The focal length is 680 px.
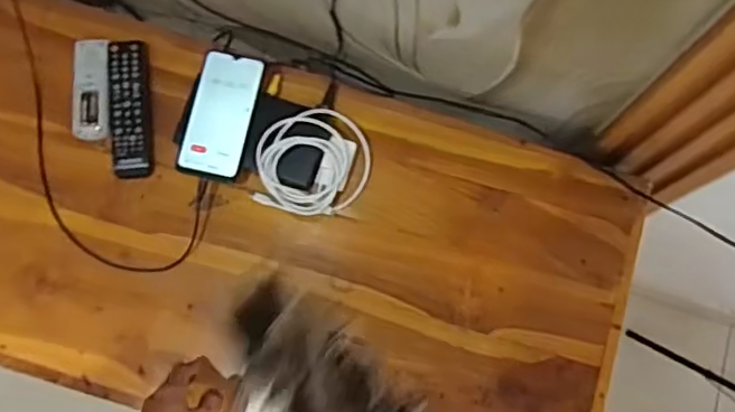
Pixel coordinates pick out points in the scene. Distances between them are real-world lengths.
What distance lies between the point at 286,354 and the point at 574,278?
0.347 m

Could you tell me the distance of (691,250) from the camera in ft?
4.890

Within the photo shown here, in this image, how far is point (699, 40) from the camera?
0.615 m

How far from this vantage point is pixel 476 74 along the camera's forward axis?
82.9cm

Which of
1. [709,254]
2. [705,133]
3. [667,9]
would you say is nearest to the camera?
[667,9]

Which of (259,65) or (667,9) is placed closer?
(667,9)

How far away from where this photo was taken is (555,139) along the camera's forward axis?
95.3 centimetres

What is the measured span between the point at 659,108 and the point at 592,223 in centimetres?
15.8

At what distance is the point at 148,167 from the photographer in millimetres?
823

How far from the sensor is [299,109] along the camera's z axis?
821 mm

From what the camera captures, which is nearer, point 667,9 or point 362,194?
point 667,9

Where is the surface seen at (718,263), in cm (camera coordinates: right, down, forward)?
(76.5, 12.6, 148.0)

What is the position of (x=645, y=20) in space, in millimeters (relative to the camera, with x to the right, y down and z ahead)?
(259, -173, 633)

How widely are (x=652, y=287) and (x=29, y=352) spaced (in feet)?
4.205

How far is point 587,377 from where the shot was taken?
778 millimetres

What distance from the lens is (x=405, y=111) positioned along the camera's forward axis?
0.858 m

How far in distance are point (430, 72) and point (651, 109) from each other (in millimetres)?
266

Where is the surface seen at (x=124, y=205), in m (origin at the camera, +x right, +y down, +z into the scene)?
(-0.294, -0.001, 0.825)

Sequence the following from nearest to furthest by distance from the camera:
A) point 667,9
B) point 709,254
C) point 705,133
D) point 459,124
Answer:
point 667,9, point 705,133, point 459,124, point 709,254

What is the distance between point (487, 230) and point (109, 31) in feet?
1.753

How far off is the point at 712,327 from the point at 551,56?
41.32 inches

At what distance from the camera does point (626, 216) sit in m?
0.824

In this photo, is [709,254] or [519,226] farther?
[709,254]
